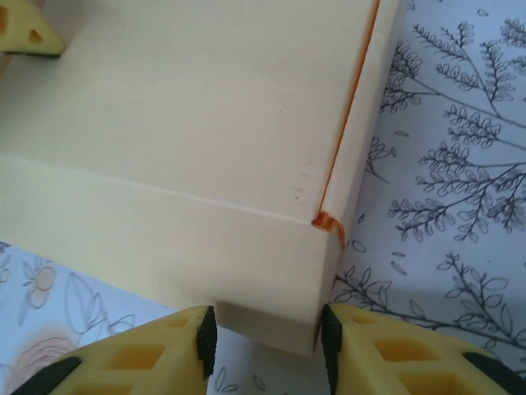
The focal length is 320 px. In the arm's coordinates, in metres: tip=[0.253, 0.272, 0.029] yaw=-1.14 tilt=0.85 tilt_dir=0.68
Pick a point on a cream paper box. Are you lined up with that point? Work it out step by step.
Cream paper box: pixel (183, 156)
Spot straight below the gripper: (269, 319)
Gap right in the picture ≈ -0.018 m
Gap up in the picture ≈ 0.043 m
Picture right, in the arm's axes = (cos(yaw), sin(yaw)) = (cos(-1.14), sin(-1.14)) = (0.418, -0.909)
Picture up, in the arm's axes = (-sin(yaw), cos(yaw)) = (0.909, 0.418)
Move = gap right × picture right + gap up × picture up = -0.018 × (0.418, -0.909) + 0.043 × (0.909, 0.418) = (0.032, 0.034) m
Target = tip + move = (0.253, 0.272) + (0.032, 0.034) = (0.285, 0.306) m
Length of the move = √(0.032² + 0.034²) = 0.047 m
Lined up (within 0.02 m)? 0.047 ≥ 0.02, so no
